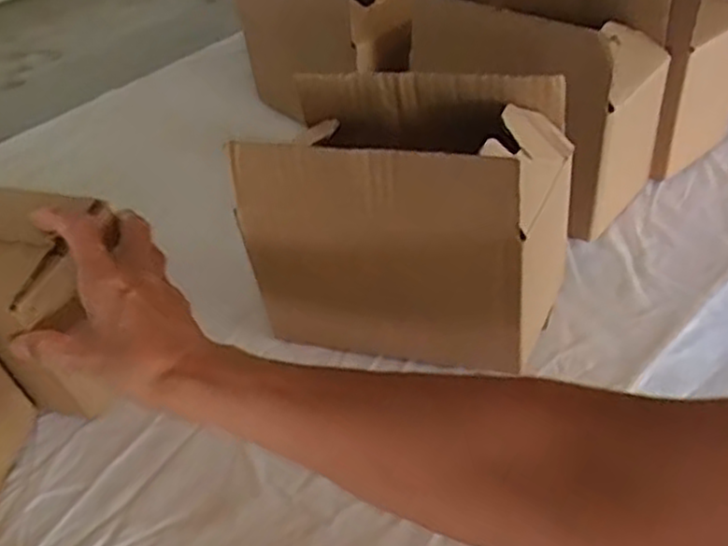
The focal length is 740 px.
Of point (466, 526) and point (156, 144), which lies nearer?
point (466, 526)

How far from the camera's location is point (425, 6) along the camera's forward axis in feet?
1.901

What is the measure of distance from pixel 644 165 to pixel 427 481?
1.373ft

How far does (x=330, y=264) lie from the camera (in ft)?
1.492

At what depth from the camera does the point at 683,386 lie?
0.476 meters

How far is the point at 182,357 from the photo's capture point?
0.381m

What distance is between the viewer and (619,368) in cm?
48.7

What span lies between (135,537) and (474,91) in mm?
333

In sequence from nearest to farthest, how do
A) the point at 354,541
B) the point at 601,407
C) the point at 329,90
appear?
the point at 601,407
the point at 354,541
the point at 329,90

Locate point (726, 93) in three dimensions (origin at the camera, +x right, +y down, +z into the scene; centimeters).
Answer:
(32.7, -16.2, 67.3)

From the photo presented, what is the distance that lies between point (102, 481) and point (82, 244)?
6.00 inches

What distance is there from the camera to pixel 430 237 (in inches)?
16.57

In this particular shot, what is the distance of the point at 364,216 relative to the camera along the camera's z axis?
42.5 centimetres

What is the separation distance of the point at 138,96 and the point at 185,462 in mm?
532

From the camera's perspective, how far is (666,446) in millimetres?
256

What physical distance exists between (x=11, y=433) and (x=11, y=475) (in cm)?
2.6

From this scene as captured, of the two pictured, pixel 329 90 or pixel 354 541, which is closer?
pixel 354 541

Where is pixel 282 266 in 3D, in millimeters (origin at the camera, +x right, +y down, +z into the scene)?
(-51, -4, 470)

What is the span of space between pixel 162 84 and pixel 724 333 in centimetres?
64.5

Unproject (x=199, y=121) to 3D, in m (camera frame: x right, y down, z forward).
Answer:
(-0.194, -0.178, 0.874)

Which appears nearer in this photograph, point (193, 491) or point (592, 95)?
point (193, 491)

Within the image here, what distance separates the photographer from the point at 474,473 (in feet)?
0.978

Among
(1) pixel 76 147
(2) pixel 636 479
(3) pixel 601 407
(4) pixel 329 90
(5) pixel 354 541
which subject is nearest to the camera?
(2) pixel 636 479
